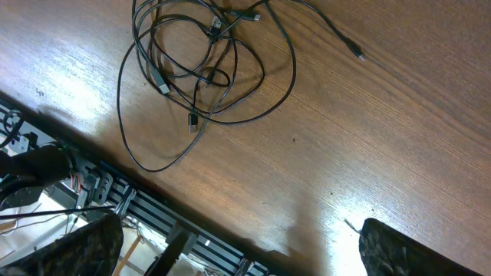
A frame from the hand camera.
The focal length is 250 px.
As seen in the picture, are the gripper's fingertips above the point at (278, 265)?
Yes.
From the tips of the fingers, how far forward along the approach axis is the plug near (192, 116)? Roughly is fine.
About 28 centimeters.
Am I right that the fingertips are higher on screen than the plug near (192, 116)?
No.
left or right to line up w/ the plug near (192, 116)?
The plug near (192, 116)? left.
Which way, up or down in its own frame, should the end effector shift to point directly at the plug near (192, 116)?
Move down.
